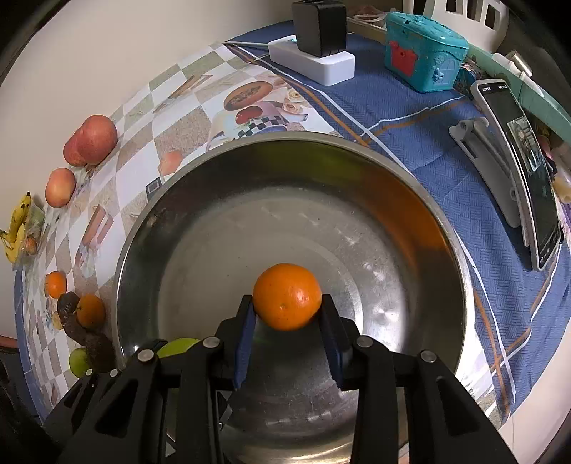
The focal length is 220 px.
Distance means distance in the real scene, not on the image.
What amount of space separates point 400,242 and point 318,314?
0.067 meters

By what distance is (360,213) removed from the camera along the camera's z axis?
0.443 ft

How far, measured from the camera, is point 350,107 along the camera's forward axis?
15.9 centimetres

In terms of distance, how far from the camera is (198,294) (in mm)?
146

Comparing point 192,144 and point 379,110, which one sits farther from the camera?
point 192,144

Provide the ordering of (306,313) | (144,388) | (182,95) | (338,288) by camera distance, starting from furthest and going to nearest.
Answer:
(182,95)
(338,288)
(306,313)
(144,388)

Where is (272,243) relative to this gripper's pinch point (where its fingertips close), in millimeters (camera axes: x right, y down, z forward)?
(-9, -38, 17)

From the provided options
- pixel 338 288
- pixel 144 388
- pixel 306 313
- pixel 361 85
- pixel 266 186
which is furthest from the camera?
pixel 361 85

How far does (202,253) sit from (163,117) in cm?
19.7

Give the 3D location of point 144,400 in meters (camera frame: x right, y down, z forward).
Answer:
(-0.043, 0.048, 0.044)

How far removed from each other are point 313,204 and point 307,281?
0.060 meters

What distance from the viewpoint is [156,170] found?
18.6cm

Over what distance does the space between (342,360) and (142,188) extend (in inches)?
8.90

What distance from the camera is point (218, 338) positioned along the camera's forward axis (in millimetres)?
82

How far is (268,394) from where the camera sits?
0.120 metres

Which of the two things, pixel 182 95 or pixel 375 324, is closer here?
pixel 375 324

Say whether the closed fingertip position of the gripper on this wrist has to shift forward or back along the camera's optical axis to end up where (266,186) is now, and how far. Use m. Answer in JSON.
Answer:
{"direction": "forward", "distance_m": 0.023}

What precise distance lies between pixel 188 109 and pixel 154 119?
67 mm

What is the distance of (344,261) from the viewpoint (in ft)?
0.441

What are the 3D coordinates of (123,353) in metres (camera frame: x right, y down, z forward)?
(-0.118, 0.079, 0.114)

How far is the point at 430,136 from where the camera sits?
145 millimetres

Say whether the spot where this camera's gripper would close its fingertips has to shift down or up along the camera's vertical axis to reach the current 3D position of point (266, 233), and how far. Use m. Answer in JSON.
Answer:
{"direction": "up", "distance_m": 0.044}

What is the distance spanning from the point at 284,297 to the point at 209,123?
0.601 feet

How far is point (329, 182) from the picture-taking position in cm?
13.9

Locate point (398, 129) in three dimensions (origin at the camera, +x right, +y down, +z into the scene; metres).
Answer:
(0.096, -0.098, 0.148)

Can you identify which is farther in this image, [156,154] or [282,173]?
[156,154]

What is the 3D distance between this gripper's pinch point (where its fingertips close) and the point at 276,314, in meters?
0.027
